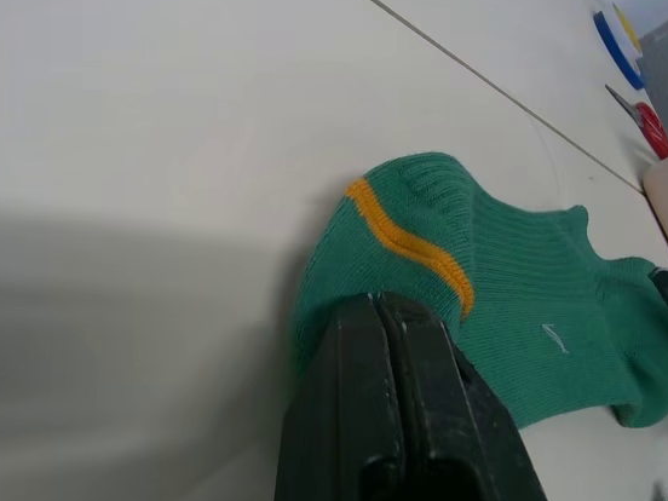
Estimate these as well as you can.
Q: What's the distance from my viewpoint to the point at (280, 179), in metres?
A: 0.119
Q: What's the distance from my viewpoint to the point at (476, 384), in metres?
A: 0.067
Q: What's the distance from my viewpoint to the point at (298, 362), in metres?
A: 0.095
